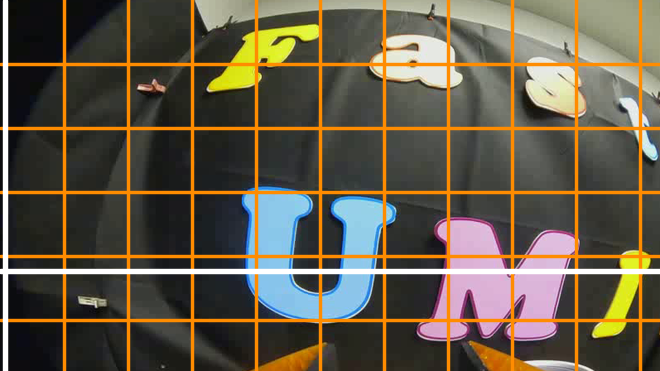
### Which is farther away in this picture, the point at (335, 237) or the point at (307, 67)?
The point at (307, 67).

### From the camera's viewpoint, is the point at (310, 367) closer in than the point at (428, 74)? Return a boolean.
True

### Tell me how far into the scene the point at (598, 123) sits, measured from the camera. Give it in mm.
432 mm.

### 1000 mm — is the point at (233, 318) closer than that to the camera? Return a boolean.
True

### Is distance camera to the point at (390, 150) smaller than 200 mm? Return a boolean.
False

